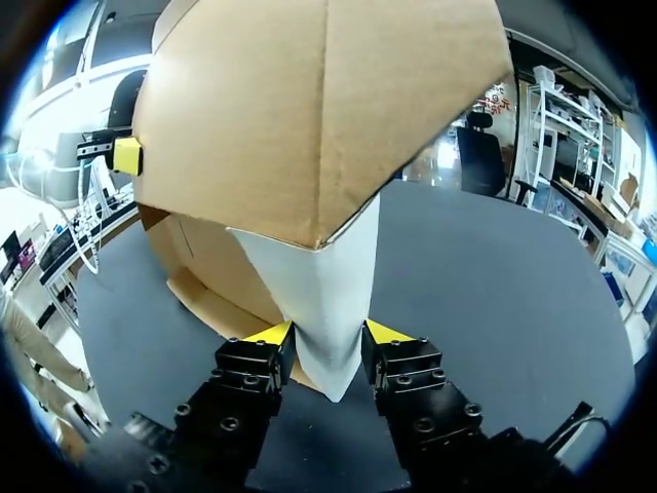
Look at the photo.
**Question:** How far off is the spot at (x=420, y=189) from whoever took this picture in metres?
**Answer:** 0.467

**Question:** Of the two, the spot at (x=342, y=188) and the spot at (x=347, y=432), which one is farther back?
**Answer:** spot at (x=347, y=432)

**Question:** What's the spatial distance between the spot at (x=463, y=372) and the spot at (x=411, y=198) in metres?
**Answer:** 0.359

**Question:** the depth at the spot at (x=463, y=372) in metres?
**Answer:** 0.126

